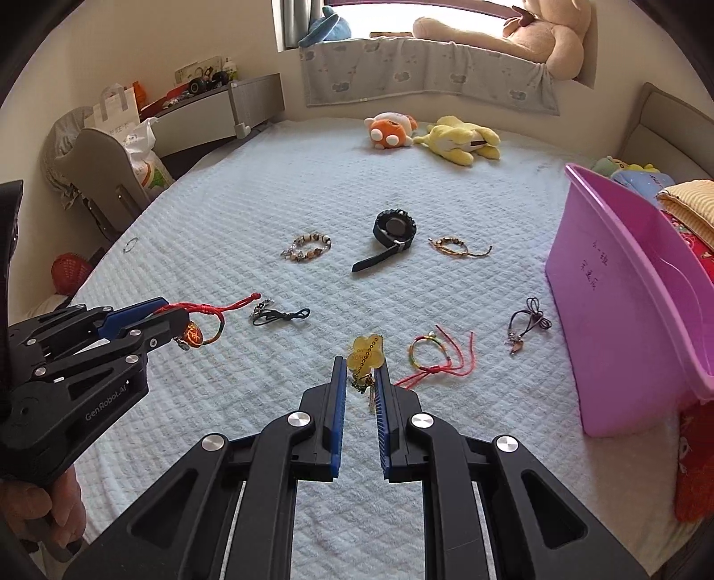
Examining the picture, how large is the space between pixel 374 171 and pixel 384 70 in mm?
687

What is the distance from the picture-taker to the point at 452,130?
23.50 inches

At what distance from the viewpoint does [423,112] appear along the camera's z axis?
939 mm

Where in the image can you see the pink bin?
(625, 304)

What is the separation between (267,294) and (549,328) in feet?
1.297

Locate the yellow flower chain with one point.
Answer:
[366,355]

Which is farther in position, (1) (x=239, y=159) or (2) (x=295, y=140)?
(2) (x=295, y=140)

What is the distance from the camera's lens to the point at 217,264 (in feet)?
1.366

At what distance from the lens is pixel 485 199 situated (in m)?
0.515

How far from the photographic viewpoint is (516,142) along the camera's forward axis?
2.685 feet

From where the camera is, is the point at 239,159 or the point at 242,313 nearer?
the point at 242,313

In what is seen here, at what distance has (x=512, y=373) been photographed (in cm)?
27.6

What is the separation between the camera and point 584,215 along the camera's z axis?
0.790ft

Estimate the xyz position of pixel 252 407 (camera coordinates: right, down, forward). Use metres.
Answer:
(-0.114, 0.110, 0.265)

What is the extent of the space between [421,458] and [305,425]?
1.31 inches

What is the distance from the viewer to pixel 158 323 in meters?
0.130

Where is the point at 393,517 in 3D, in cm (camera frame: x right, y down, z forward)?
(3.1, 19.1, 19.1)

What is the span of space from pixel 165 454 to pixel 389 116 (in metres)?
0.947

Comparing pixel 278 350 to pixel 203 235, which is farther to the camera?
pixel 203 235
